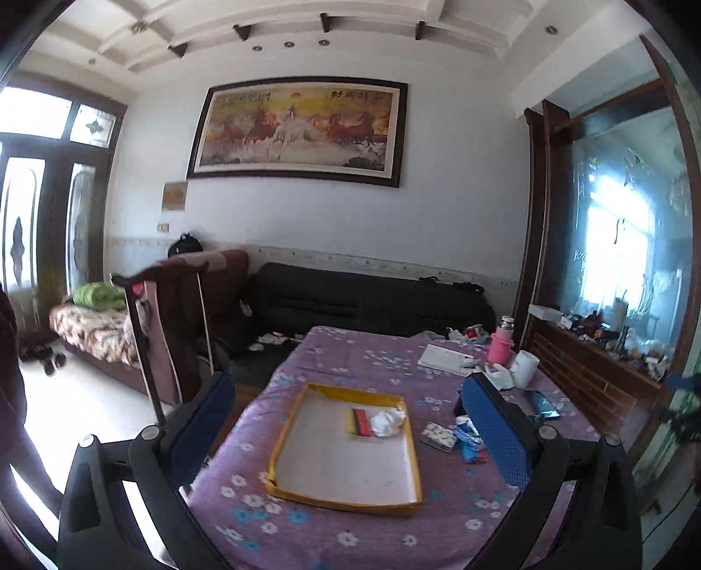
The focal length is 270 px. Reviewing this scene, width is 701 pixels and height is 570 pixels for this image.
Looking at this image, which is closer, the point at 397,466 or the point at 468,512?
the point at 468,512

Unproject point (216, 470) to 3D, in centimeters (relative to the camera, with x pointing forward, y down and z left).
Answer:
(32.1, 27.5, 20.9)

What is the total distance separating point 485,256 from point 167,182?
3016 millimetres

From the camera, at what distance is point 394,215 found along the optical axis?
6.607 ft

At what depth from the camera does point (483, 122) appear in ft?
5.878

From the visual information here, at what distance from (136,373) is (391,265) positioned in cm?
200.6

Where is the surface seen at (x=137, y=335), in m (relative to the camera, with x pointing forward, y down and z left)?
(0.612, 0.120, 0.630)

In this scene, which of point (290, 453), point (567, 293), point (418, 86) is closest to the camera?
point (290, 453)

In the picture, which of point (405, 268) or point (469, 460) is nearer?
point (469, 460)

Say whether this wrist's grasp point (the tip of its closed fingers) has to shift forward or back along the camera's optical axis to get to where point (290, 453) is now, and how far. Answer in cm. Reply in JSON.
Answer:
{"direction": "forward", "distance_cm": 27.4}

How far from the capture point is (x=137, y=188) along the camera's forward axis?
205.0 centimetres

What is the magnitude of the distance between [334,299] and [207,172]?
163.4cm

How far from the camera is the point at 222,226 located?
6.878 feet

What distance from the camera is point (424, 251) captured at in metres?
2.051

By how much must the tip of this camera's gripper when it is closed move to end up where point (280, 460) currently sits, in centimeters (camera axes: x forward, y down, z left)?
(25.3, 24.3, 11.6)

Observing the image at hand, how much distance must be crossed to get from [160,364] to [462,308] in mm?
2051

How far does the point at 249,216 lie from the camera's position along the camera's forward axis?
2.070 m

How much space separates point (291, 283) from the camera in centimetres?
192.4

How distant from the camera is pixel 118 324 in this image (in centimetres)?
133.3

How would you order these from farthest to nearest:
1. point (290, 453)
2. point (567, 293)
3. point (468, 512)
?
1. point (567, 293)
2. point (290, 453)
3. point (468, 512)

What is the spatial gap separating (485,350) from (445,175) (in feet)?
5.013

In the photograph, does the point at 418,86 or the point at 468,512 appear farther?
the point at 418,86

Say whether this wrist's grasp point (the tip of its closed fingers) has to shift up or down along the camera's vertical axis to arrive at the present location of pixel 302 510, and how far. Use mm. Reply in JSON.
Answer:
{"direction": "down", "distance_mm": 269}

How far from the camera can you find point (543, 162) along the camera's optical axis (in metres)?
1.514

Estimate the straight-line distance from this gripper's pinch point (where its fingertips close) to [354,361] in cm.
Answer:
71.2

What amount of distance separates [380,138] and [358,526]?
2.269m

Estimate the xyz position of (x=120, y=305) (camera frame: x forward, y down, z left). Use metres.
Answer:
(1.606, 0.082, 1.860)
